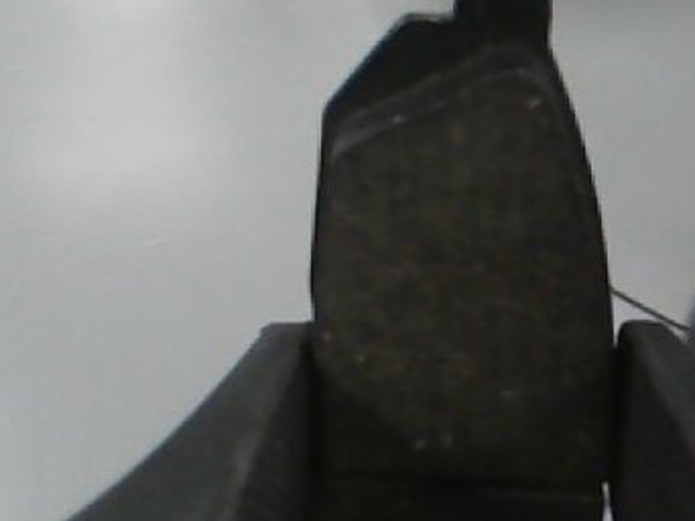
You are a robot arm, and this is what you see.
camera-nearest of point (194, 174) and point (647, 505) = Point (647, 505)
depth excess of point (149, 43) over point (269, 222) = 0.59 m
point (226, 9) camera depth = 2.59 m
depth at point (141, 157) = 2.07 m
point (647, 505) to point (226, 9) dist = 2.60 m
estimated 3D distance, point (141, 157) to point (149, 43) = 0.51 m
